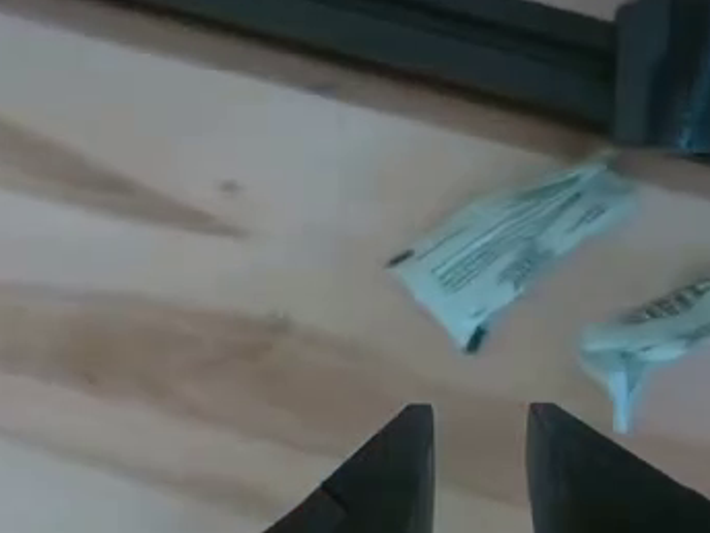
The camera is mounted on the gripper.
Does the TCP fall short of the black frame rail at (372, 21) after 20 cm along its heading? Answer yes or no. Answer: no
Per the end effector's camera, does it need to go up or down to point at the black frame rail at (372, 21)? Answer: up
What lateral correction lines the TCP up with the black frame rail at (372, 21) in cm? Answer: left by 2.1
